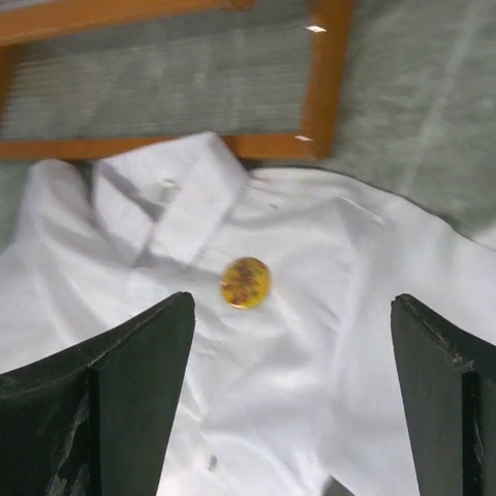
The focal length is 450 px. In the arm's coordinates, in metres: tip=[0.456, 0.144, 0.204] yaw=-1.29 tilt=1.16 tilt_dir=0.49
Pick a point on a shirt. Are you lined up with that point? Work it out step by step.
Shirt: pixel (290, 419)
Where the gripper would land if lowered straight down: (422, 330)
Gap right in the picture ≈ -0.081 m
Gap up in the picture ≈ -0.059 m
Picture right, in the arm's axes = (cos(yaw), sin(yaw)) = (cos(-1.29), sin(-1.29)) = (0.277, -0.961)
Picture up, in the arm's axes = (-sin(yaw), cos(yaw)) = (0.961, 0.277)
Move = gap right × picture right + gap up × picture up = -0.081 × (0.277, -0.961) + (-0.059) × (0.961, 0.277) = (-0.079, 0.061) m
Target = tip + move = (0.456, 0.144) + (-0.079, 0.061) = (0.377, 0.205) m
Length of the move = √((-0.079)² + 0.061²) = 0.100 m
Lined up (within 0.02 m)? 0.100 ≥ 0.02, so no
